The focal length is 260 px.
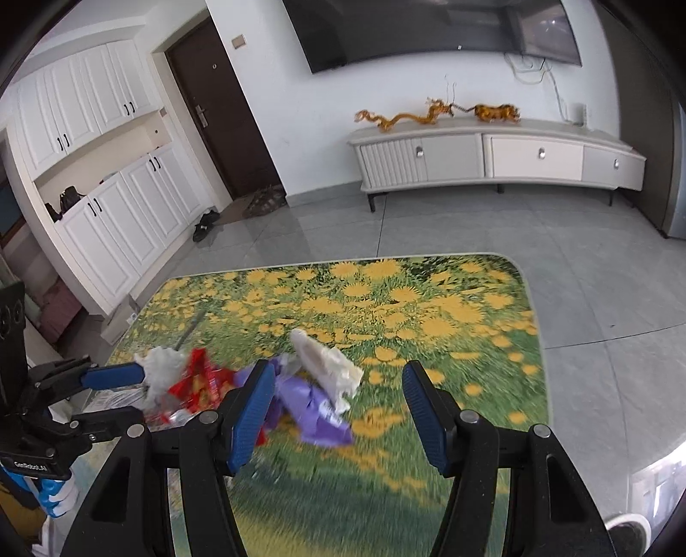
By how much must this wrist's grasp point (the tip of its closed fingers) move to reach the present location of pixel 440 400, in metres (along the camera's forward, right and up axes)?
(-0.046, 0.035, 0.001)

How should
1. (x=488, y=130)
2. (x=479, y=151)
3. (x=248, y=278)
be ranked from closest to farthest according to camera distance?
1. (x=248, y=278)
2. (x=488, y=130)
3. (x=479, y=151)

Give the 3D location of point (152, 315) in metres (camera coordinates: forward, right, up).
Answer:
(0.381, -0.329, -0.031)

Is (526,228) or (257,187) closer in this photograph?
(526,228)

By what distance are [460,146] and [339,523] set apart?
131.5cm

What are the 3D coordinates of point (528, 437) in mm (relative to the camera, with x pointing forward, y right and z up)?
(60, 62, -45)

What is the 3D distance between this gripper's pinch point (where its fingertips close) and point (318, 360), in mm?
38

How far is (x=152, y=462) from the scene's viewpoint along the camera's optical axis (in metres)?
0.055

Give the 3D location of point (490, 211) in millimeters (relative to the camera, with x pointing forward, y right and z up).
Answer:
(1078, 733, 421)

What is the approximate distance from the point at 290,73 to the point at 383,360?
1.609 m

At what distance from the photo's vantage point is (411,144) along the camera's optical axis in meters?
1.029

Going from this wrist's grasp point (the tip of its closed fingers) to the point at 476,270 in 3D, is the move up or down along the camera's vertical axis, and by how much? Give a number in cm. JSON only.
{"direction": "up", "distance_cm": 6.4}

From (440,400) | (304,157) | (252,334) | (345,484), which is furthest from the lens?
(304,157)

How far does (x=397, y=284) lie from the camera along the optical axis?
257 millimetres

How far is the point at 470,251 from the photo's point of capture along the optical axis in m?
0.929

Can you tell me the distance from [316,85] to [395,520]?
5.409 feet

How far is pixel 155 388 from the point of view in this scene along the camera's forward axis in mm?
215

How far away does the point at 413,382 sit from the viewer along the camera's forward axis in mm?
102

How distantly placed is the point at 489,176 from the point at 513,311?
1.196 meters

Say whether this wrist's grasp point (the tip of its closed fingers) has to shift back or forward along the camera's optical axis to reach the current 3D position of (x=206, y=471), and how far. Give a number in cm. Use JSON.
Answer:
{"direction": "back", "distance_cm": 7.8}

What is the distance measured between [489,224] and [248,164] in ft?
7.029

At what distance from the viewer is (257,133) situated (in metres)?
1.914

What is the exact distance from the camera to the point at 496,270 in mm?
226

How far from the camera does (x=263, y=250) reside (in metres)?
1.429

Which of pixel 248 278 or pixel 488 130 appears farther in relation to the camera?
pixel 488 130

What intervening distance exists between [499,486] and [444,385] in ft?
0.277

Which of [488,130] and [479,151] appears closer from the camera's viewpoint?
[488,130]
